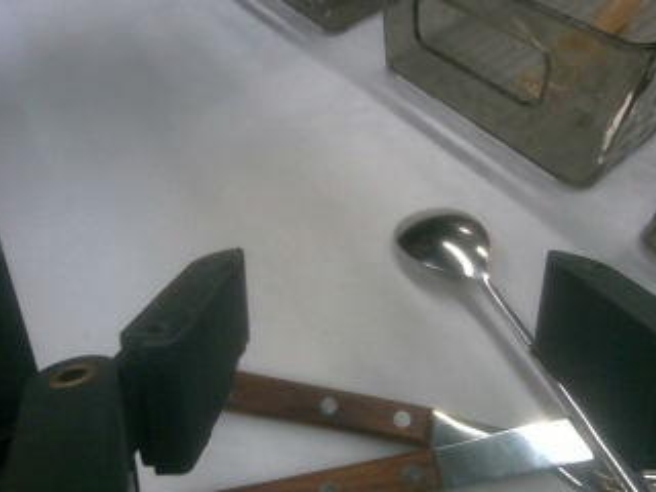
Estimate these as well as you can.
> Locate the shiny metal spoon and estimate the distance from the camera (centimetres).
(452, 249), 19.0 centimeters
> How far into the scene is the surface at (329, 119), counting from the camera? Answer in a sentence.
The surface at (329, 119) is at a depth of 26.5 centimeters.
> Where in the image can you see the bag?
I don't see any bag in this image.
